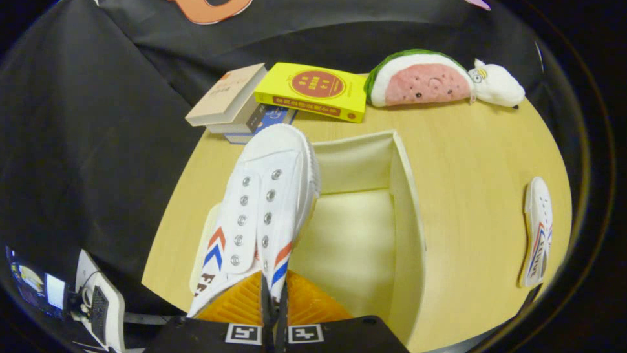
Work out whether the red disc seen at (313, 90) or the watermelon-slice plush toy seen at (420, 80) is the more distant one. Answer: red disc
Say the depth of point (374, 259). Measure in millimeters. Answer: 279
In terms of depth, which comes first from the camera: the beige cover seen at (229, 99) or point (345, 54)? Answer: beige cover seen at (229, 99)
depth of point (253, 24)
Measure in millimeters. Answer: 509
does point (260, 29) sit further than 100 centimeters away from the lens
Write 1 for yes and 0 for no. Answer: 0
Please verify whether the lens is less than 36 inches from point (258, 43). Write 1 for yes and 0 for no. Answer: 1
